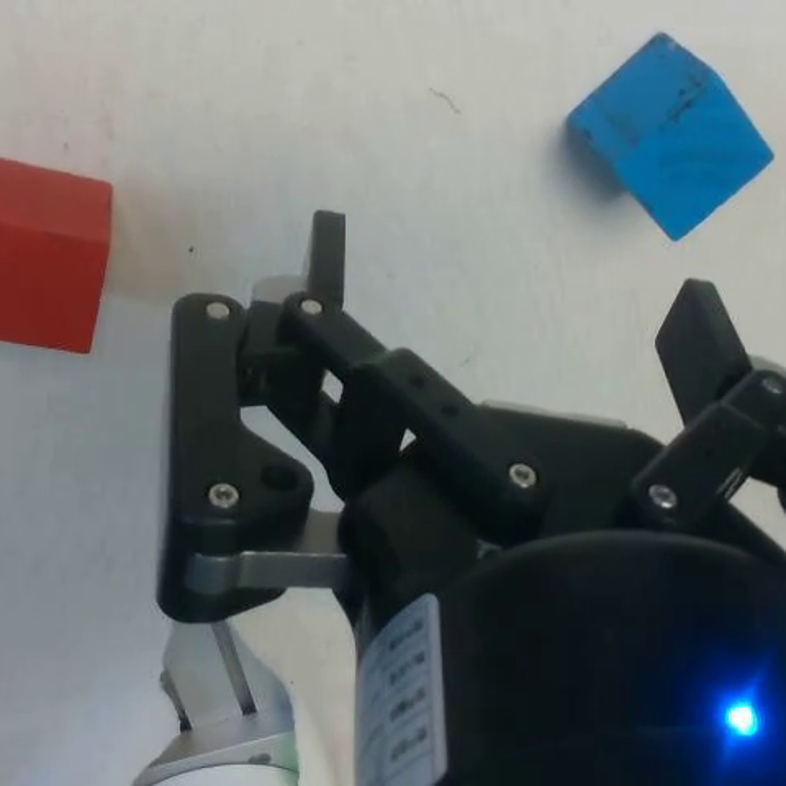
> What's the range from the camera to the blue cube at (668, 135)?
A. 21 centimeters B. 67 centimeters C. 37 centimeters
C.
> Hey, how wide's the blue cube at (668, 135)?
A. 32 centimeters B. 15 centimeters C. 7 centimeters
C.
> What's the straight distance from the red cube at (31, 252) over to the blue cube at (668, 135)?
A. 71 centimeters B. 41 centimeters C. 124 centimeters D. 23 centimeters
D.
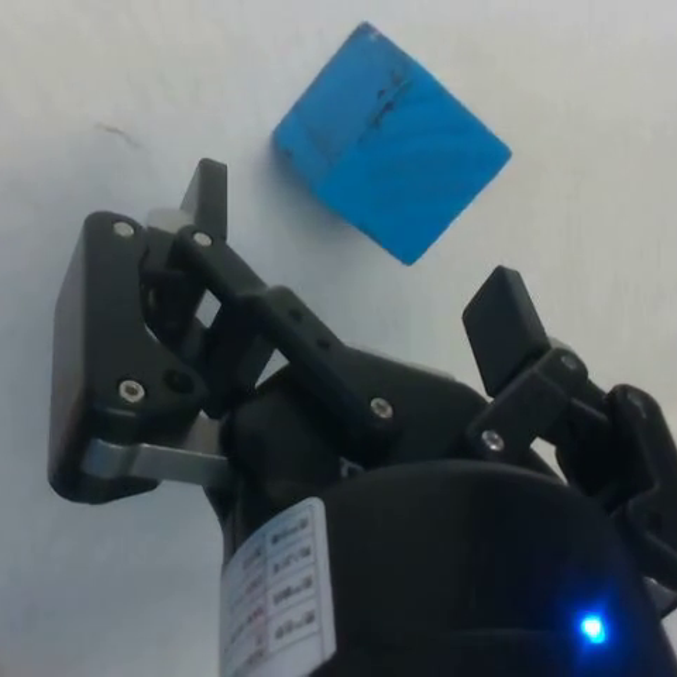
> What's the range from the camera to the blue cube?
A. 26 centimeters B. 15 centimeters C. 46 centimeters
A.
